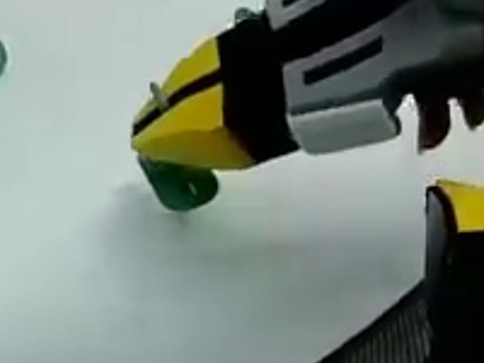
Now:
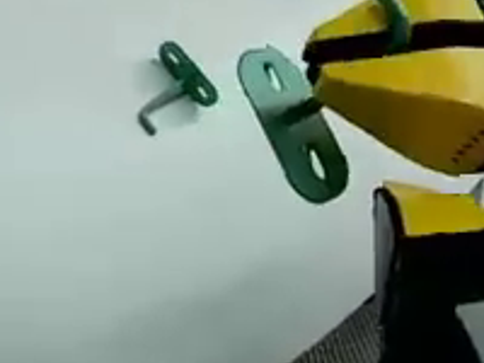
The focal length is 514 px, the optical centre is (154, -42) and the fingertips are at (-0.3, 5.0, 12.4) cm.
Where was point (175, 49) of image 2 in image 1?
[246, 13]
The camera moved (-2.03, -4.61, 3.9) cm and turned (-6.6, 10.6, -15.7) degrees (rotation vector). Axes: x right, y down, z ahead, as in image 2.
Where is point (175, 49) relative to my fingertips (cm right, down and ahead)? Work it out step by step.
In image 1: (246, 13)
Lens distortion: small
Without the rotation = (246, 13) rotated by (6.6, -10.6, 15.7) degrees = (141, -37)
Shift in y = -37 − 49 = -86 px
Pixels from centre = -37 − (-42) = 5 px
Depth = (focal length × move down − pixels from centre × move ahead) / shift = (514 × (-4.61) − 5 × 3.9) / (-86) = (-2369.54 − 19.5) / (-86) = -2389.04 / (-86) = 27.8 cm
Right of the camera = (x − centre x) × depth / focal length = (175 − 154) × 27.8 / 514 = 1.1 cm
Down from the camera = (y − centre y) × depth / focal length = (49 − (-42)) × 27.8 / 514 = 4.9 cm
From the fingertips = (right, down, depth) − fingertips = (1.1, 4.9, 27.8) − (-0.3, 5.0, 12.4) = (1.4, -0.1, 15.4) cm
Would closing now pinch that exact spot? no
